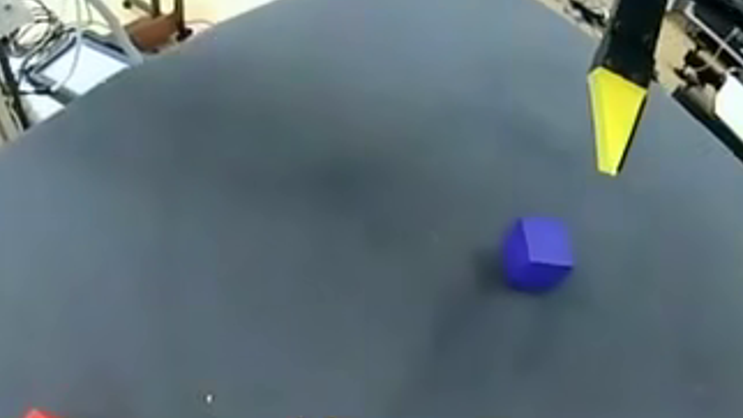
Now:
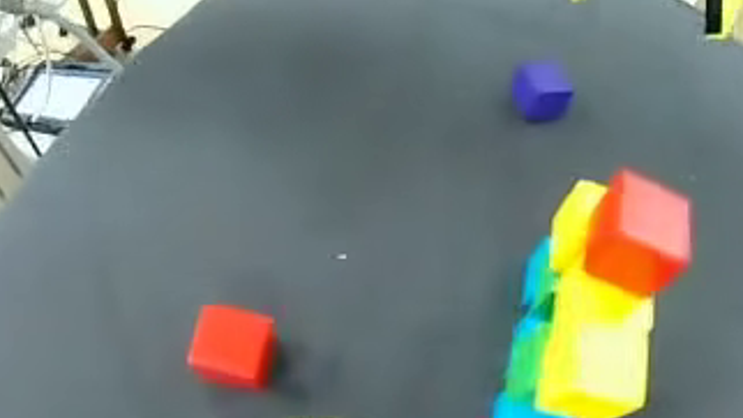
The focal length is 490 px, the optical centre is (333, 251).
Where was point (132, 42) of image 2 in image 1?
[186, 35]
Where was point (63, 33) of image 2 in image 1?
[126, 5]
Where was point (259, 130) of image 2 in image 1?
[185, 214]
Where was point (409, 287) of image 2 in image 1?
out of view
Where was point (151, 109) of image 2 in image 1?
[91, 150]
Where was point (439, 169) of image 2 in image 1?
[369, 326]
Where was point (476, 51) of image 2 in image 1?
[480, 180]
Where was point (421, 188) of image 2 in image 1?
[336, 344]
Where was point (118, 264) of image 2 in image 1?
out of view
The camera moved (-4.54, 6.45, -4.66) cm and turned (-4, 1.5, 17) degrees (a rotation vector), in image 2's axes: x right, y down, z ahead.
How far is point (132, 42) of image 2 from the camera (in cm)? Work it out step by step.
In image 1: (186, 35)
Lens distortion: too large to triangulate
Depth ≈ 141.1 cm
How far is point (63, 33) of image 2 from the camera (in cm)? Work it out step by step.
In image 1: (126, 5)
Lens distortion: too large to triangulate
Depth ≈ 142.5 cm
